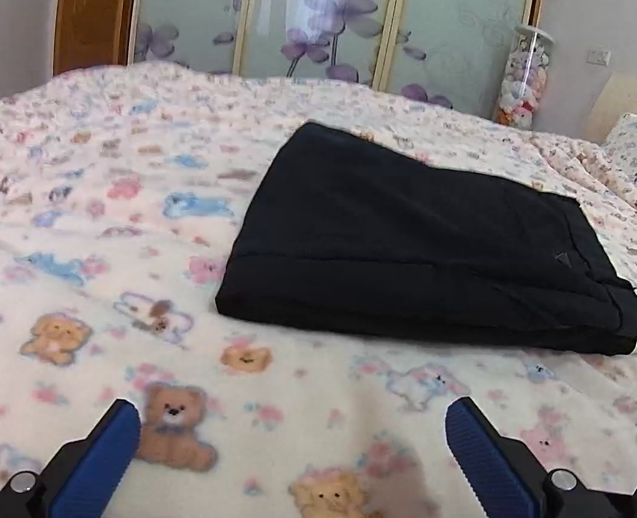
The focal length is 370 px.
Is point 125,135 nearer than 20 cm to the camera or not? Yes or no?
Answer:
no
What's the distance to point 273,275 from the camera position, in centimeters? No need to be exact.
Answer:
19 cm
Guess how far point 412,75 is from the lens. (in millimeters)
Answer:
2021 mm
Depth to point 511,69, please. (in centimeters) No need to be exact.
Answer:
176 cm
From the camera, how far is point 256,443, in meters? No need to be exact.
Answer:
0.12 m
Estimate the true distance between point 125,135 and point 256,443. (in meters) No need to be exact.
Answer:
0.46 m
